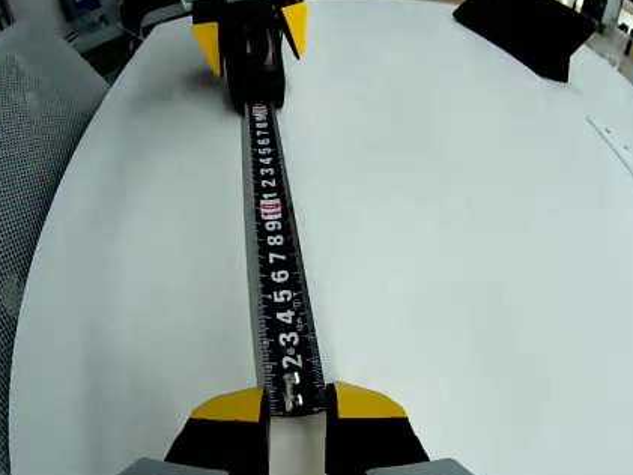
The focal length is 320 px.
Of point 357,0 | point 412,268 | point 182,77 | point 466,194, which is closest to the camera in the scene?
point 412,268

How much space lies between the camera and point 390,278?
6.18 inches

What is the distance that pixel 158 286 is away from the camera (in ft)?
0.506

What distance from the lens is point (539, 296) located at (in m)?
0.148

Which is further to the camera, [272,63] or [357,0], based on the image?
[357,0]

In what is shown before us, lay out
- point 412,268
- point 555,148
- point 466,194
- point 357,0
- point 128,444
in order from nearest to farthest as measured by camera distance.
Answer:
point 128,444 < point 412,268 < point 466,194 < point 555,148 < point 357,0

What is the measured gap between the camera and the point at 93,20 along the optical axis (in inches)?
40.79

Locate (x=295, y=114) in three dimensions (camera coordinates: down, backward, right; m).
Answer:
(-0.096, -0.236, -0.016)

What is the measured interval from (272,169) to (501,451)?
20.1 centimetres

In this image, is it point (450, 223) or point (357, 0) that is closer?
point (450, 223)

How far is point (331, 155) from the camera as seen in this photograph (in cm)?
20.8

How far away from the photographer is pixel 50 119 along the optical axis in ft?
0.749

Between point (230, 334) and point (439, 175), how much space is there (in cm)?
15.9

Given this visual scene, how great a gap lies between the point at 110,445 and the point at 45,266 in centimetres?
12.9

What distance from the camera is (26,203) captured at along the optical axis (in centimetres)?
19.5

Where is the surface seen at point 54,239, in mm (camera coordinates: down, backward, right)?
(3, -170, -185)

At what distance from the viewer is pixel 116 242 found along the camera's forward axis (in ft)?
0.558

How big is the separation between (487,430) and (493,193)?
14.6cm

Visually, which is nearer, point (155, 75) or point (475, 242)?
point (475, 242)

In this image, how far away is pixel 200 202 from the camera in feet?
0.614

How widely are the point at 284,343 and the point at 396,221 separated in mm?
93

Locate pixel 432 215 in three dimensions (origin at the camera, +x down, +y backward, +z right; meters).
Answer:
(-0.012, -0.179, 0.068)

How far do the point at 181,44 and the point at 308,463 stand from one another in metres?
0.482
